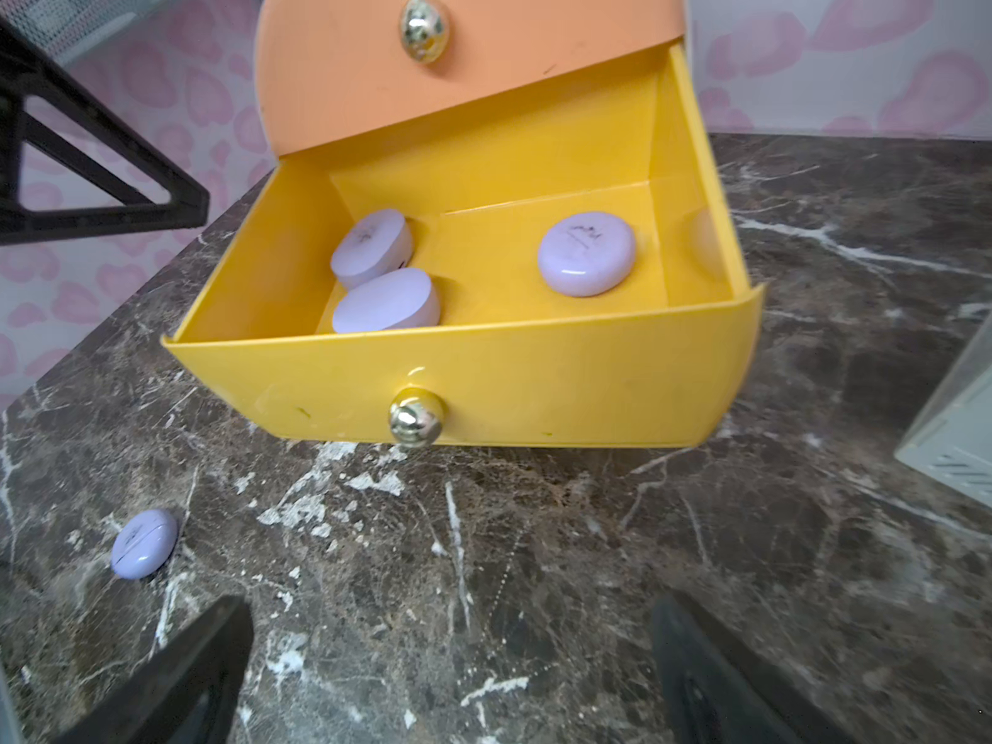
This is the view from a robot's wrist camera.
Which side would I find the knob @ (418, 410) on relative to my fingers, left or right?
Left.

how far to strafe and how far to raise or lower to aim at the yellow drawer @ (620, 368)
55 millimeters right, then 30 millimeters up.

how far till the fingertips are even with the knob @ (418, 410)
76 millimeters.

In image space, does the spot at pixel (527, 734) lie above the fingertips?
No.

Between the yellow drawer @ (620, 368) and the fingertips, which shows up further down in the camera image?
The fingertips.

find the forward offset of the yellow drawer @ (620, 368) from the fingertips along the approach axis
60 millimeters.

